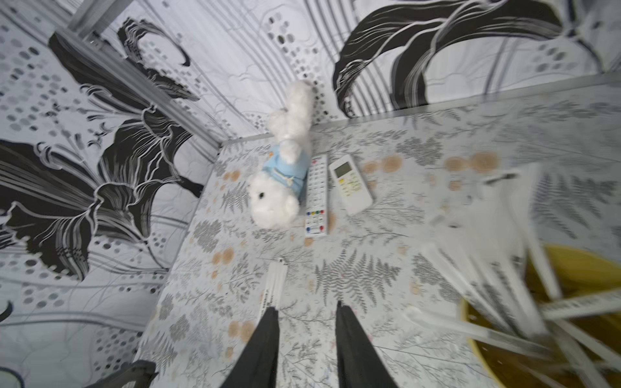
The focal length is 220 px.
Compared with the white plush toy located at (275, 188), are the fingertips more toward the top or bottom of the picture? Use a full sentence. The fingertips are nearer the bottom of the picture than the white plush toy located at (275, 188).
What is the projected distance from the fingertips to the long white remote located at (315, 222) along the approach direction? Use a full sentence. Depth-wise, along the approach, the long white remote located at (315, 222) lies in front of the fingers by 31.5 centimetres.
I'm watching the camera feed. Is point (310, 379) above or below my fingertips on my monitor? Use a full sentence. Point (310, 379) appears below the fingertips in the shot.
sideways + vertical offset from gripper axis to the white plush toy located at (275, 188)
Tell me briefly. Shift 7.0 centimetres left and 10.0 centimetres down.
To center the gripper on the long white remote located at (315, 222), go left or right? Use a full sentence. To line up with the long white remote located at (315, 222), the gripper must shift right.
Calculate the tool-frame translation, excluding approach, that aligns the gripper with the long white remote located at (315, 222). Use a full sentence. It's 1.4 centimetres right and 16.2 centimetres down in the gripper's frame.
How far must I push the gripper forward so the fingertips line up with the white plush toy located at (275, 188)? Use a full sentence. In the gripper's forward direction, the gap from the tips to the white plush toy located at (275, 188) measures 34.0 centimetres.
